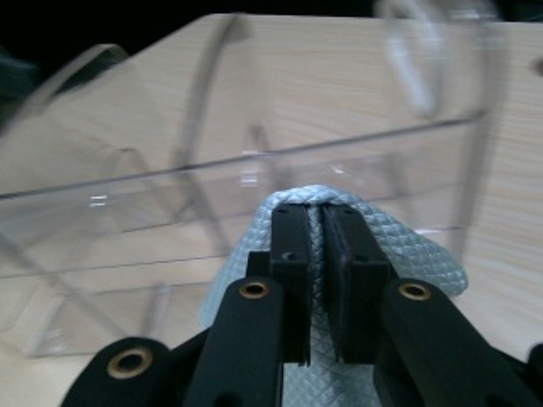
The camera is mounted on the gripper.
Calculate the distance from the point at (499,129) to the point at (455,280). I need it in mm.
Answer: roughly 213 mm
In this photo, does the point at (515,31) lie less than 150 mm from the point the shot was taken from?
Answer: no
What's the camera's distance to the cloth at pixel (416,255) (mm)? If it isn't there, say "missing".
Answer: roughly 101 mm
